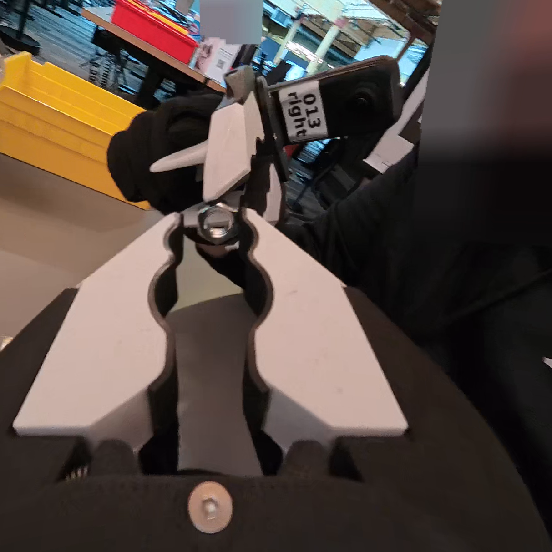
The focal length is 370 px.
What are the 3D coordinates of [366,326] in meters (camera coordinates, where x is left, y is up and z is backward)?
(-0.019, -0.010, -0.088)

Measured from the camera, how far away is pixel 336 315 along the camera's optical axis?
9.0cm

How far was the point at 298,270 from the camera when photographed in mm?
103

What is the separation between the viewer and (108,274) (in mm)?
92

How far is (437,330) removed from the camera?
1.366 ft

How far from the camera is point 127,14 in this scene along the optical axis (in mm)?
1500

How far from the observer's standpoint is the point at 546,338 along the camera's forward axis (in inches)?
13.70

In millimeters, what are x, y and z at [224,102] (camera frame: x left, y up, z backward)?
(28, 92, -182)

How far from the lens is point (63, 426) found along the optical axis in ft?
0.19

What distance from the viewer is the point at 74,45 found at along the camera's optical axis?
12.509ft

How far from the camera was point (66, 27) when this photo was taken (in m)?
4.22

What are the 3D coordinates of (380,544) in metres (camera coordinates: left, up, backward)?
(-0.012, -0.033, -0.051)
